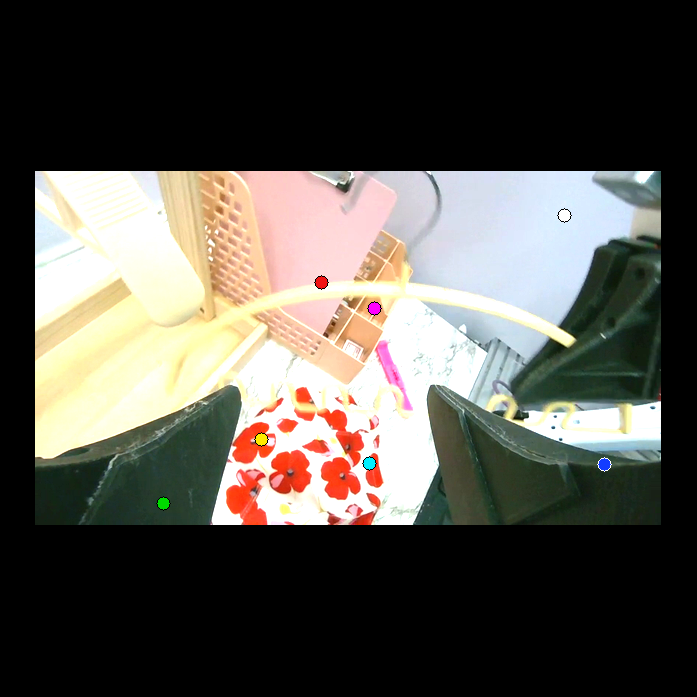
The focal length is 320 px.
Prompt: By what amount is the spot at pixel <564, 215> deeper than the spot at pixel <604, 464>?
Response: 19.8 inches

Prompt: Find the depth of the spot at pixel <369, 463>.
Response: 21.0 inches

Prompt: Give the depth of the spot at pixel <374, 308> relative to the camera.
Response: 24.9 inches

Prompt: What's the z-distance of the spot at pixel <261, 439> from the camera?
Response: 17.9 inches

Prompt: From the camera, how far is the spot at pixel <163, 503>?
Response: 3.4 inches

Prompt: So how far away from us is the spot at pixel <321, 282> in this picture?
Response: 19.7 inches

